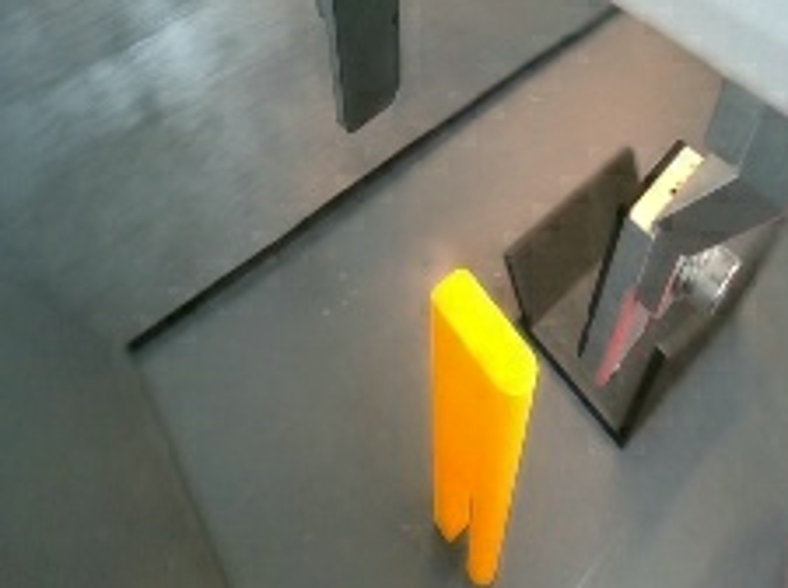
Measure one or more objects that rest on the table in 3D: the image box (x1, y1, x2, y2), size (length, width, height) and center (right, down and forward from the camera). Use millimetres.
yellow plastic block: [431, 270, 539, 584], [40, 16, 152], [33, 59, 227] mm

